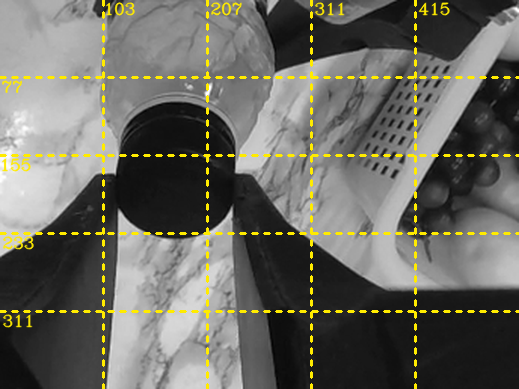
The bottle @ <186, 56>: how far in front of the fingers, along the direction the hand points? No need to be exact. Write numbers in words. Thirty-nine millimetres.
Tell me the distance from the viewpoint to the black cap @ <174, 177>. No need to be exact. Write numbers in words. One hundred thirty-six millimetres.
